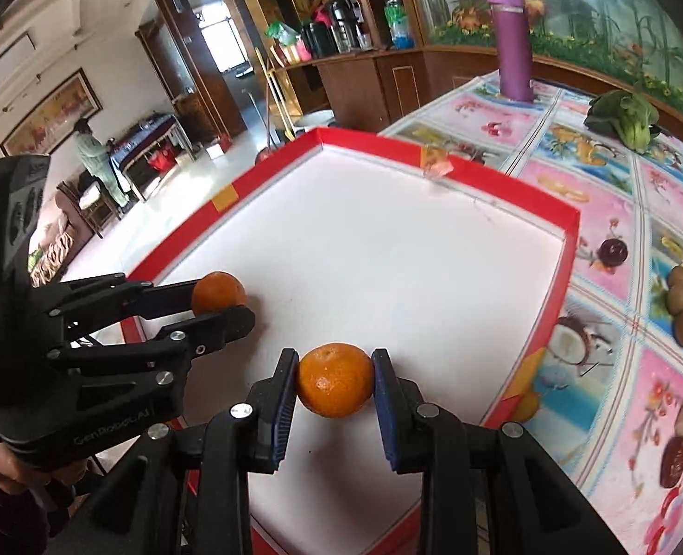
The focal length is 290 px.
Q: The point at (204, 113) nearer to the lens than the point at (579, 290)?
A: no
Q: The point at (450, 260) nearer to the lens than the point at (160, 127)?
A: yes
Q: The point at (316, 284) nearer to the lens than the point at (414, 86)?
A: yes
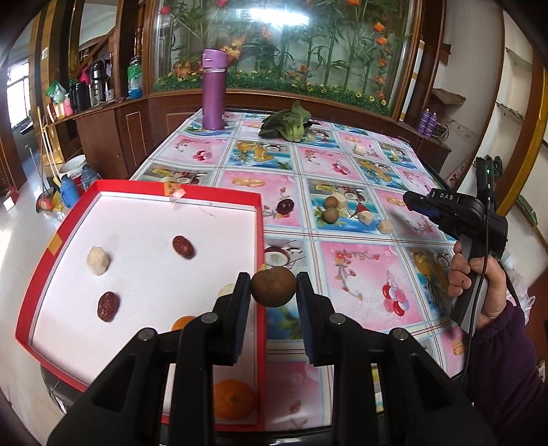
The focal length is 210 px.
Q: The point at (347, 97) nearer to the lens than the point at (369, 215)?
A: no
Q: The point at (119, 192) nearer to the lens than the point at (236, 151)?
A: yes
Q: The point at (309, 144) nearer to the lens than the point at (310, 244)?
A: no
